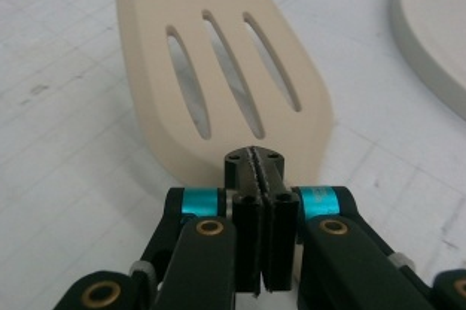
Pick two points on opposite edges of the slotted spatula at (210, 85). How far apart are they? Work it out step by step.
Actual size ~ 8.6 cm
Edge pixels: (130, 85), (323, 85)
Size in pixels = 323 - 130 = 193 px
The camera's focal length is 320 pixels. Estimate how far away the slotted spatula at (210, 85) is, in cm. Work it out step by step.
Distance from the camera = focal length * actual size / size in pixels = 320 * 8.6 / 193 = 14.3 cm
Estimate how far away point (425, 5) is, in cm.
17.8
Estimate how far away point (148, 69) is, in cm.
12.5
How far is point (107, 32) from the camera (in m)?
0.188
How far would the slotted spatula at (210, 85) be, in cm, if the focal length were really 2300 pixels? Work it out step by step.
Distance from the camera = focal length * actual size / size in pixels = 2300 * 8.6 / 193 = 102.5 cm
